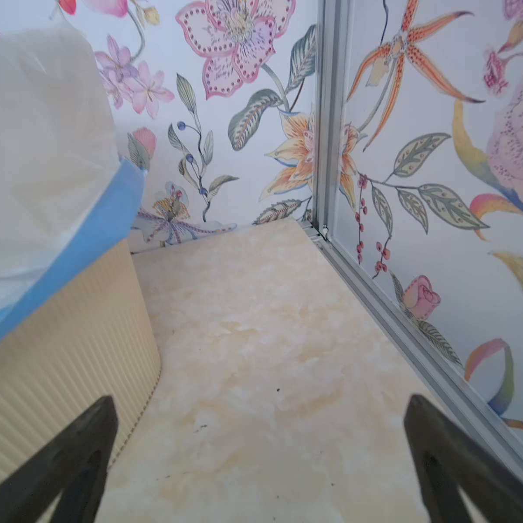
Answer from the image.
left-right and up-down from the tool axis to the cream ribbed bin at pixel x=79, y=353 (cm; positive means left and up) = 13.8, -7.5
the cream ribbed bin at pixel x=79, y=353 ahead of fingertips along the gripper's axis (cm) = 10.1
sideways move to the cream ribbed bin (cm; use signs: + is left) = 13.8
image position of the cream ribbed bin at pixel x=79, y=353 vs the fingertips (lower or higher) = higher
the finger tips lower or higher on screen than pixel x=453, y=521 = higher
